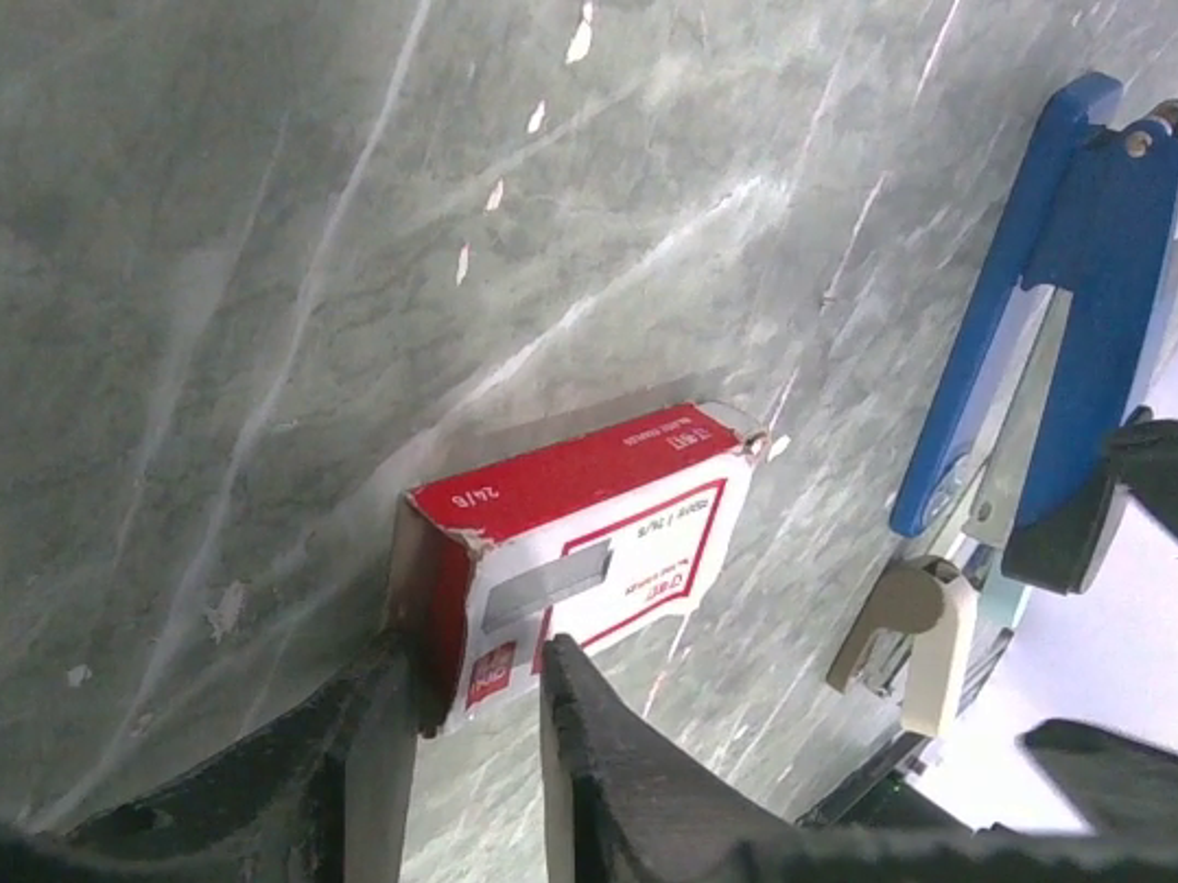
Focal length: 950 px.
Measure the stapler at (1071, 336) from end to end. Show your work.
True size ≈ 13.6 cm
Edge pixels: (992, 548), (1158, 106)
Size in the image = sqrt((1158 - 992)^2 + (548 - 106)^2) = 472 px
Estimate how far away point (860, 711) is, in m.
0.482
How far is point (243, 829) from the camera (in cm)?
7.0
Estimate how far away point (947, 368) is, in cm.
28.6
